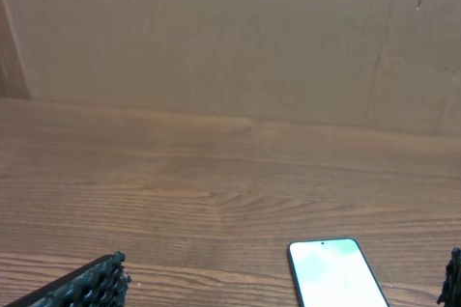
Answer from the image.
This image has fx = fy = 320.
Input: The gripper needs to line up with the phone near (344,305); what side-to-side move does that take? Roughly is fine. Say it as you would aloud.
Output: Right by six centimetres
Input: Up-down offset from the TCP line to the phone near (344,305), per the wrist camera? Roughly is fine. Say it as you would aloud.
Output: Down by sixteen centimetres
Input: Estimate how much forward motion is left before the fingertips come level with the phone near (344,305). Roughly is fine. Say it as you would aloud.
Output: Twelve centimetres
